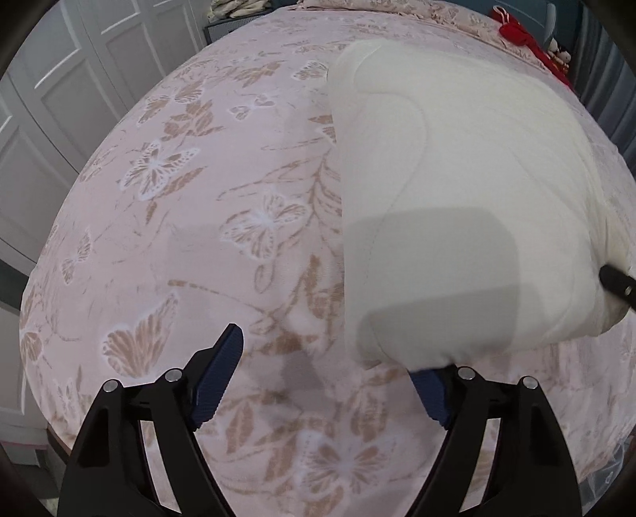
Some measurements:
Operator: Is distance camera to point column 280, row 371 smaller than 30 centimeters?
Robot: Yes.
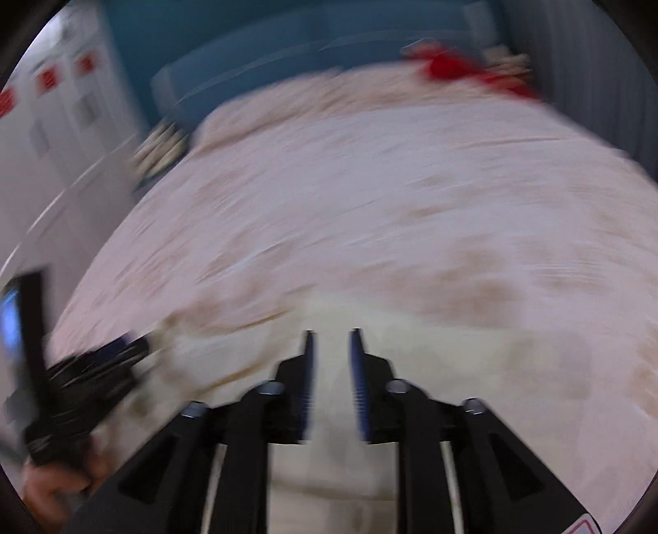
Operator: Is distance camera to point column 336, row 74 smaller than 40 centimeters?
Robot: No.
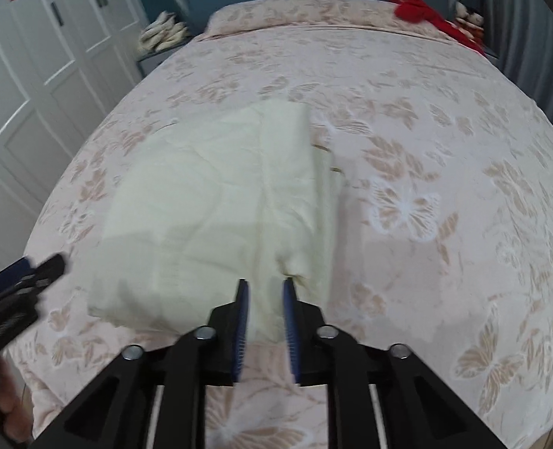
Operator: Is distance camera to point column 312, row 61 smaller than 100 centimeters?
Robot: Yes.
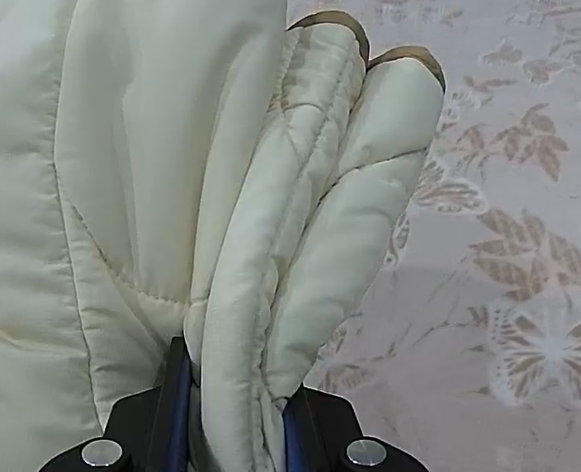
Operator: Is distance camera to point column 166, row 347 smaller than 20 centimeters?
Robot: Yes.
